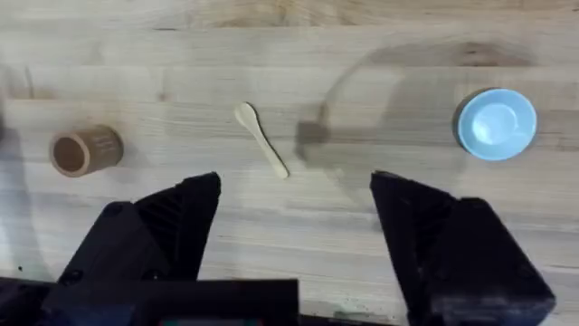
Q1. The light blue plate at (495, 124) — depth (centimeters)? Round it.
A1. 37 centimeters

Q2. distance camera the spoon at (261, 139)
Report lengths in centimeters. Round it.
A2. 42 centimeters

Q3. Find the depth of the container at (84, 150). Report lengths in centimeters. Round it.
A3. 40 centimeters

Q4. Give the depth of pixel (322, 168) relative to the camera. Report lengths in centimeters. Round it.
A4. 42 centimeters

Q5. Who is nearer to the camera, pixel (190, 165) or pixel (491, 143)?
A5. pixel (491, 143)

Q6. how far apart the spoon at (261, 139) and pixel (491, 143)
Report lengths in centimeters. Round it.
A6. 27 centimeters

